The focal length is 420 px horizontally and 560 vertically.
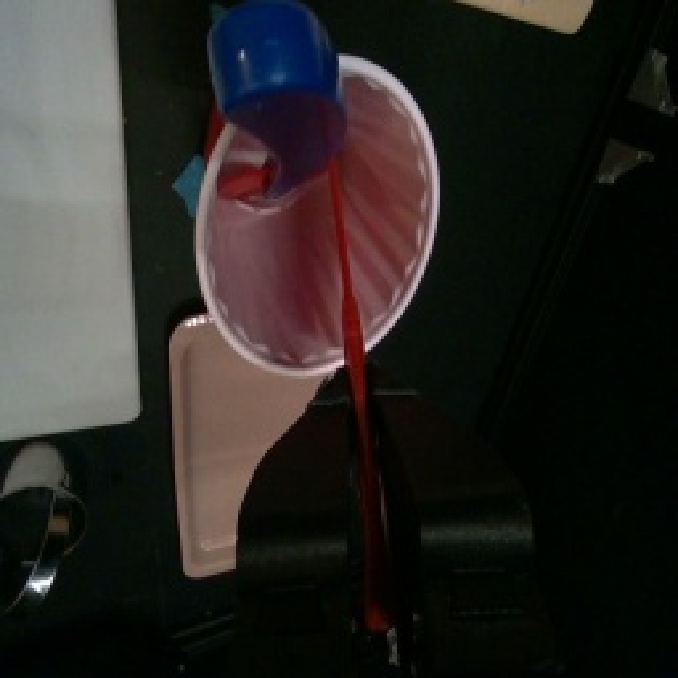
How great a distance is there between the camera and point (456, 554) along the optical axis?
0.06 meters

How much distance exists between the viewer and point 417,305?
1.230ft

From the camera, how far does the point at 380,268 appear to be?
0.752ft

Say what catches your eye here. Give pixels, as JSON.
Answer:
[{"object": "red knife", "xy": [348, 292]}, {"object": "cup", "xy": [332, 213]}]

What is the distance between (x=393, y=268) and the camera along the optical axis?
22.5 centimetres

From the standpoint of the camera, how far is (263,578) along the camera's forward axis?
0.06 metres

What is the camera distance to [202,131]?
0.785ft
